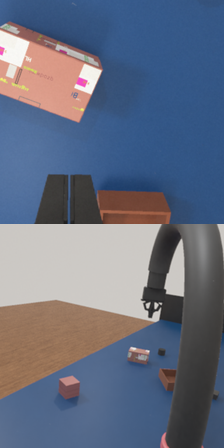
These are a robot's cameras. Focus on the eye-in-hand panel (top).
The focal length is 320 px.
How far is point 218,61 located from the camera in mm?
288

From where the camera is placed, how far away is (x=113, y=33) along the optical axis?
26.8cm

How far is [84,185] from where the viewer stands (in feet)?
0.319

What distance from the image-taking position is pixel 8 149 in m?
0.298

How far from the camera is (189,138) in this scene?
0.313 metres

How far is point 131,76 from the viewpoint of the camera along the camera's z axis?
0.284 metres

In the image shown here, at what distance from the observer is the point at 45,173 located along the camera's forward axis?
31.2 cm
